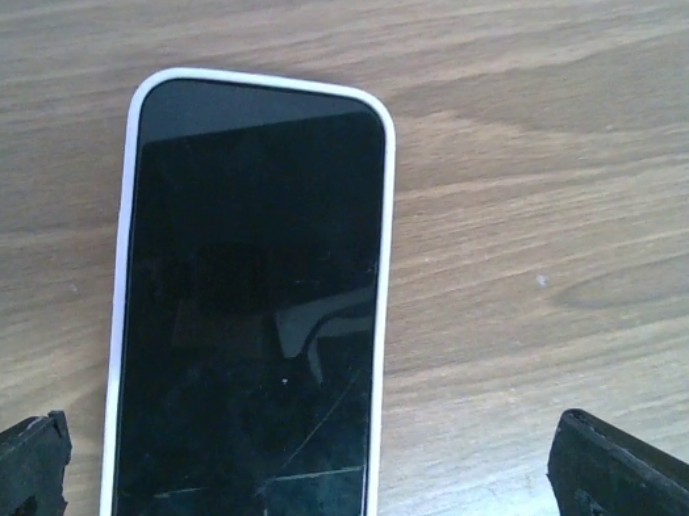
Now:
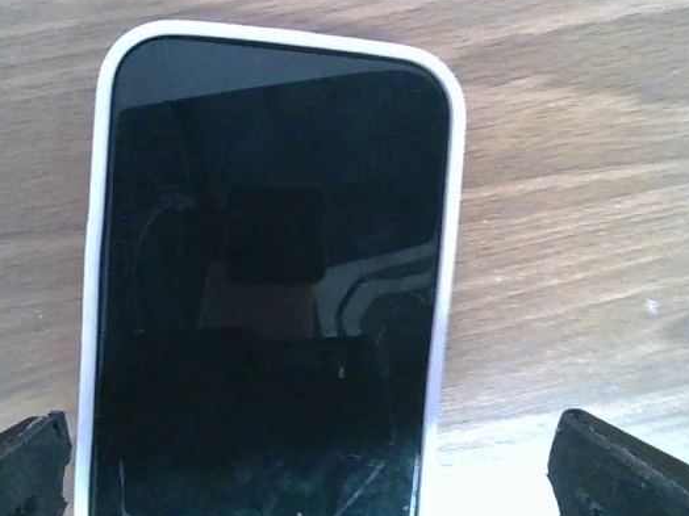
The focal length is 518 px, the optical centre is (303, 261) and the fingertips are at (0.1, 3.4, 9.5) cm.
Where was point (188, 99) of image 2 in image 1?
[196, 135]
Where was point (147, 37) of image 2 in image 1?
[166, 79]
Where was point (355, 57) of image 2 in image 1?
[318, 95]
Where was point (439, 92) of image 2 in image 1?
[378, 123]
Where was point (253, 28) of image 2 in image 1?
[242, 74]
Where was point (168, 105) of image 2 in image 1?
[181, 140]
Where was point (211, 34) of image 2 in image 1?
[212, 77]
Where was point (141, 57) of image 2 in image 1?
[160, 94]
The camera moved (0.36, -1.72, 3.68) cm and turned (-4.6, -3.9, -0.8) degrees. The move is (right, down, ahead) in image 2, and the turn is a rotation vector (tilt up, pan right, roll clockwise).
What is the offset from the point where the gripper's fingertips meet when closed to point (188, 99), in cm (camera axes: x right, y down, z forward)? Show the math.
Same point in image 1: (196, 135)
Lens distortion: small
With the camera's turn undone = (196, 135) rotated by (4.6, 3.9, 0.8) degrees = (232, 90)
Disparity in x = 232 − 188 = 44 px
Pixels from centre = 232 − 303 = -71 px
Depth = (focal length × move right − pixels from centre × move ahead) ÷ disparity = (518 × 0.36 − (-71) × 3.68) ÷ 44 = (186.48 − (-261.28)) ÷ 44 = 447.76 ÷ 44 = 10.2 cm
Right of the camera = (x − centre x) × depth ÷ focal length = (188 − 303) × 10.2 ÷ 518 = -2.3 cm
Down from the camera = (y − centre y) × depth ÷ focal length = (99 − 261) × 10.2 ÷ 518 = -3.2 cm
Offset = (right, down, depth) − fingertips = (-2.3, -3.2, 10.2) − (0.1, 3.4, 9.5) = (-2.4, -6.6, 0.7) cm
Between the fingers? no
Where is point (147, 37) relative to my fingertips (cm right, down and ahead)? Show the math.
Same point in image 1: (166, 79)
Lens distortion: small
With the camera's turn undone = (166, 79) rotated by (4.6, 3.9, 0.8) degrees = (202, 32)
Disparity in x = 202 − 147 = 55 px
Pixels from centre = 202 − 303 = -101 px
Depth = (focal length × move right − pixels from centre × move ahead) ÷ disparity = (518 × 0.36 − (-101) × 3.68) ÷ 55 = (186.48 − (-371.68)) ÷ 55 = 558.16 ÷ 55 = 10.1 cm
Right of the camera = (x − centre x) × depth ÷ focal length = (147 − 303) × 10.1 ÷ 518 = -3.0 cm
Down from the camera = (y − centre y) × depth ÷ focal length = (37 − 261) × 10.1 ÷ 518 = -4.4 cm
Offset = (right, down, depth) − fingertips = (-3.0, -4.4, 10.1) − (0.1, 3.4, 9.5) = (-3.1, -7.8, 0.6) cm
Between the fingers? no
